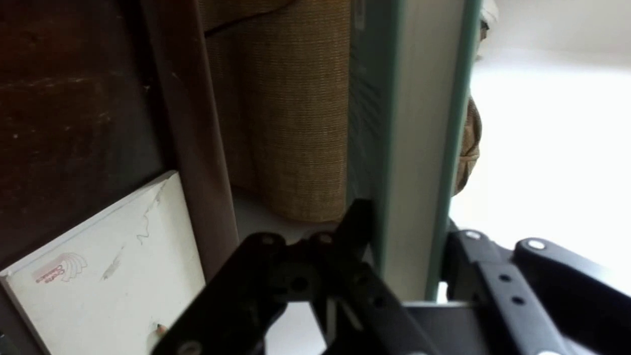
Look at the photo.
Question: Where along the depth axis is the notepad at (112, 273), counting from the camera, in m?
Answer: 0.245 meters

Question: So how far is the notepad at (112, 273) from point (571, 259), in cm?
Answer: 25.3 centimeters

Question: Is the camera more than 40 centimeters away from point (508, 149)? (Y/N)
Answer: Y

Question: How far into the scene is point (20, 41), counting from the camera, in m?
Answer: 0.183 meters

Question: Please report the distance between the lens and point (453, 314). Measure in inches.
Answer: 3.6 inches

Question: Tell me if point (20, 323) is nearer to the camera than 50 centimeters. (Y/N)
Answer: Y

